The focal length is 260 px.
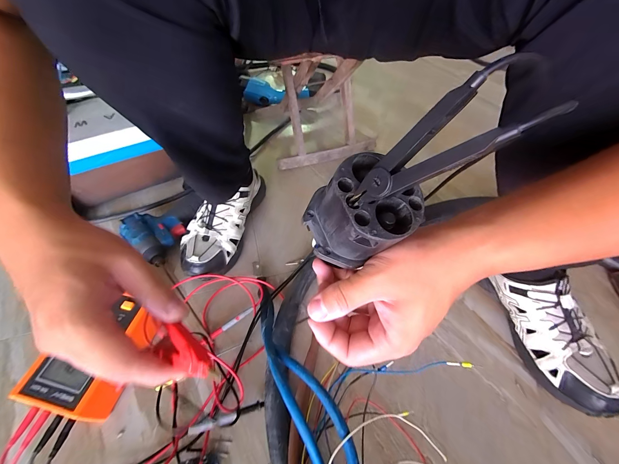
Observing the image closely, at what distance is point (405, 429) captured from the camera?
1.153 feet

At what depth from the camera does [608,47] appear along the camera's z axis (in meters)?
0.169

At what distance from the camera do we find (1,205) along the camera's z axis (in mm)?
179

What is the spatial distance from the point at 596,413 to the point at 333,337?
407 millimetres

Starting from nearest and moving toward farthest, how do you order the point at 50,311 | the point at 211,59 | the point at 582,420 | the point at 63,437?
the point at 50,311
the point at 211,59
the point at 63,437
the point at 582,420

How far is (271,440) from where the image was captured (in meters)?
0.318

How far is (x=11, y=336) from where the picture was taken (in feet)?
1.415

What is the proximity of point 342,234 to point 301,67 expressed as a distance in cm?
49.4

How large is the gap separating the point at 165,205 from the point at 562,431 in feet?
2.573

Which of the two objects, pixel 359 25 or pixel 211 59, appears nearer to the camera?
pixel 211 59

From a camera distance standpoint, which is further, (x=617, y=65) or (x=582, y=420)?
(x=582, y=420)

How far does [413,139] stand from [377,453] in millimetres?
391

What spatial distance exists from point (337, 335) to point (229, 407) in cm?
27.2

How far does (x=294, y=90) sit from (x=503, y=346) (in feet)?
2.091

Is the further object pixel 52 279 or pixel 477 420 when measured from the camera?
pixel 477 420

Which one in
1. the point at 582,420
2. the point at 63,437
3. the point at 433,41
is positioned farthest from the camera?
the point at 582,420

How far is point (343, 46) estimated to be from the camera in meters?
0.392

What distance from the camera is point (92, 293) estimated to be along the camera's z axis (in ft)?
0.557

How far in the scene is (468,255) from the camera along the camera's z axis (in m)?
0.167

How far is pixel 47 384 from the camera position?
13.14 inches

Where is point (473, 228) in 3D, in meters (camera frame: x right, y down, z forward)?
(0.107, -0.003, 0.172)

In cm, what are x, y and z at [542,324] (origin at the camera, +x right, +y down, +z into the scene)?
(32.7, 12.9, 37.0)

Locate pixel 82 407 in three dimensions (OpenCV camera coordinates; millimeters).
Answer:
(-274, 211, 318)
